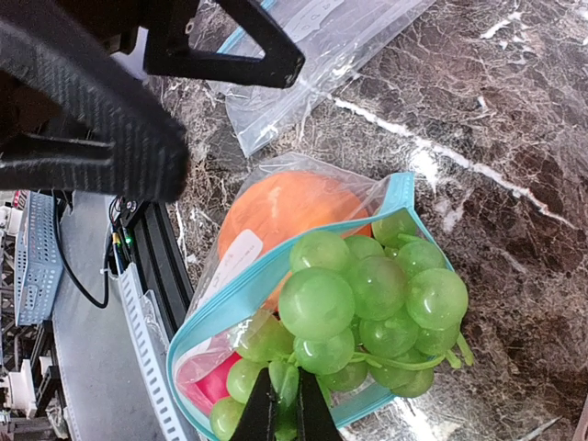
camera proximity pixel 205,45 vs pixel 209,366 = Pixel 209,366.
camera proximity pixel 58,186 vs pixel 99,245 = Pixel 58,186.
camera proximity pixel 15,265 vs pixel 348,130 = Pixel 348,130.
